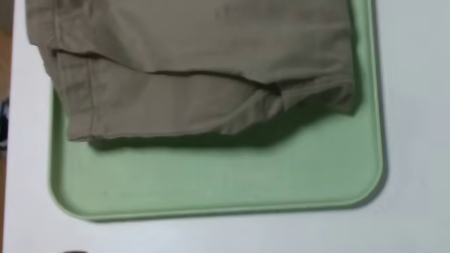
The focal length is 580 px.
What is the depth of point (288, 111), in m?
0.47
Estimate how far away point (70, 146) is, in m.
0.47
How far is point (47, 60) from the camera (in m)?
0.44
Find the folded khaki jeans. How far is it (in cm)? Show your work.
Location: (191, 36)
Opposite edges: (27, 26), (349, 23)
Apparent span = √((349 − 27)² + (26 − 23)²) = 322 px
Physical span ≈ 23.6 cm
Distance from the camera = focal length × physical span ÷ apparent span = 580 × 23.6 ÷ 322 = 42.5 cm
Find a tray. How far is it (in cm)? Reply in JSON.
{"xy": [221, 184], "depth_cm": 46.0}
